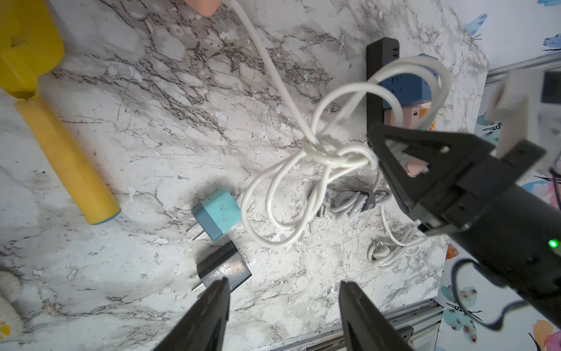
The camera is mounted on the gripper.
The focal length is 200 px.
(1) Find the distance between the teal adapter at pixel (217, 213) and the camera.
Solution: Looks like 22.7 cm.
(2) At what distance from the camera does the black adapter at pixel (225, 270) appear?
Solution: Its depth is about 23.8 cm.
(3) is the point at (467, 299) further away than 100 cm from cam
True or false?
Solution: False
